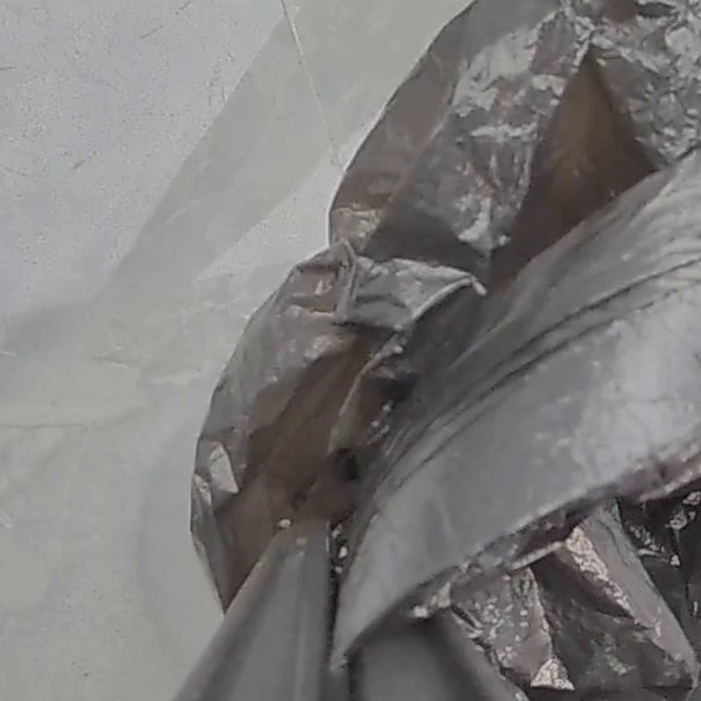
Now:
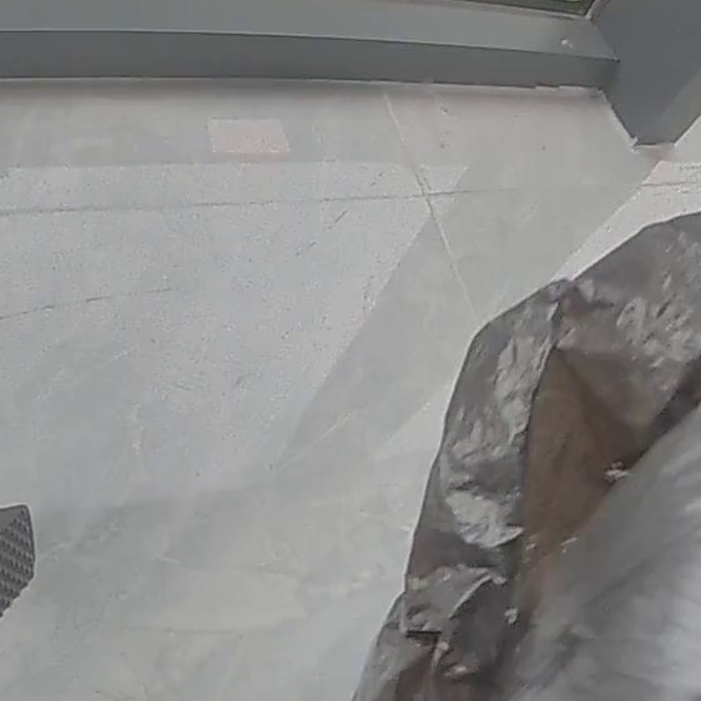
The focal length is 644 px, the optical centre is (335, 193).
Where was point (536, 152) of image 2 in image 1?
out of view
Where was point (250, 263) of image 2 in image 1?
[90, 44]
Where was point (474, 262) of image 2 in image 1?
[324, 58]
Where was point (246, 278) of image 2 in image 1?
[86, 59]
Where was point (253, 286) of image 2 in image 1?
[93, 67]
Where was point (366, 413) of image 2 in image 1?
[209, 201]
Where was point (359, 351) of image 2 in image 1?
[203, 138]
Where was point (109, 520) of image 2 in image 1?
out of view
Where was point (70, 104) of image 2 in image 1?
out of view
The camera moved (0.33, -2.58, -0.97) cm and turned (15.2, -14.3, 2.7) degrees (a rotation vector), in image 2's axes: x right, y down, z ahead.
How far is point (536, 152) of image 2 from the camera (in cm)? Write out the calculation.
In image 1: out of view, so can't triangulate
Depth by eye ≈ 51.5 cm
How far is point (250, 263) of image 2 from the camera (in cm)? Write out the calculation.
In image 1: (90, 44)
Lens distortion: too large to triangulate
Depth by eye ≈ 39.2 cm
